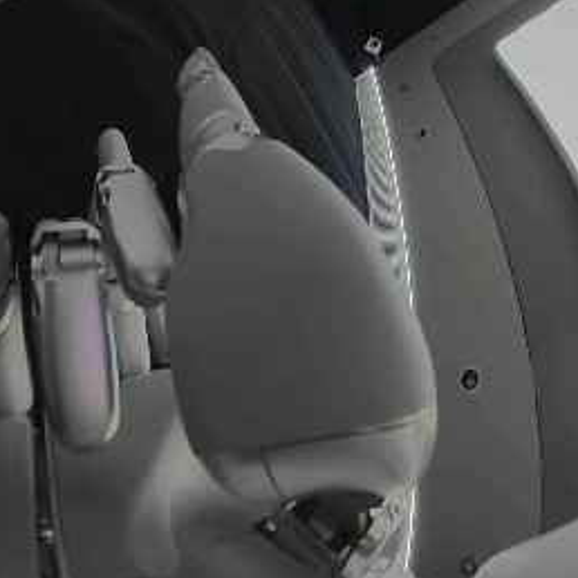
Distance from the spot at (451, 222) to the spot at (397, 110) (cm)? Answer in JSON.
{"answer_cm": 108}
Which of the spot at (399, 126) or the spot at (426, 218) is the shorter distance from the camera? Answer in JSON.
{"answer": "spot at (426, 218)"}
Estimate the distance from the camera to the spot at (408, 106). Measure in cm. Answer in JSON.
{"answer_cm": 236}
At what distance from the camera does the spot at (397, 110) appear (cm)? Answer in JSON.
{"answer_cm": 244}
